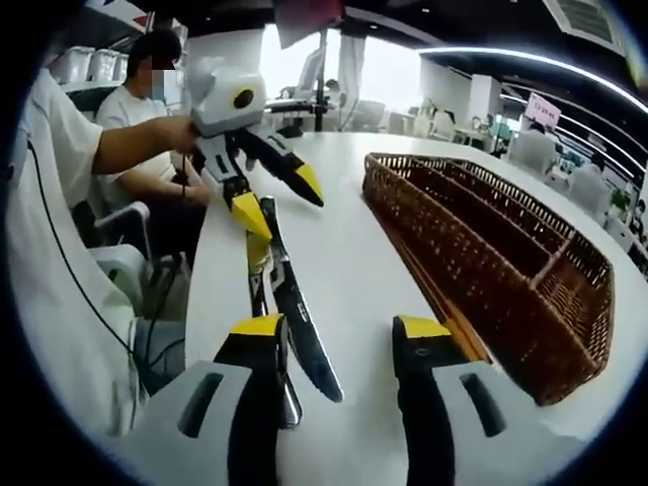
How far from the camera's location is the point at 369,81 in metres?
3.184

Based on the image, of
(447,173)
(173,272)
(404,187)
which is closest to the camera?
(404,187)

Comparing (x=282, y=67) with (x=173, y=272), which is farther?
(x=282, y=67)

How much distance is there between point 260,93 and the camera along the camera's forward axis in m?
0.181

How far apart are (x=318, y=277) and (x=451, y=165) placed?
299 mm

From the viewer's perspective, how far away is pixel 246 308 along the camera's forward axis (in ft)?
0.430

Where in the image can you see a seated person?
(133, 133)

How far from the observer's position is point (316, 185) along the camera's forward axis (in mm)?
225

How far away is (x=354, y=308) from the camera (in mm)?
141

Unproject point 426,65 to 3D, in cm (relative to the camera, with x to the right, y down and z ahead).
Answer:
(185.6, -324.7, 314.8)

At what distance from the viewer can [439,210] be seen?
161mm

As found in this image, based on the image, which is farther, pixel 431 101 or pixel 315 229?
pixel 431 101

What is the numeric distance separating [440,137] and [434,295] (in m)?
3.365

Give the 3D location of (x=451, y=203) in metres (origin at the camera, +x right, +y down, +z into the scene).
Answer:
(0.144, -0.028, 0.239)

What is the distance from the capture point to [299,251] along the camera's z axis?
18.6cm

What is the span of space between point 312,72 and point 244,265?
34.42 inches

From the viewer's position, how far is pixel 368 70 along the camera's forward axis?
3075mm

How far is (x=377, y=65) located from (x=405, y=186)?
4.099 metres
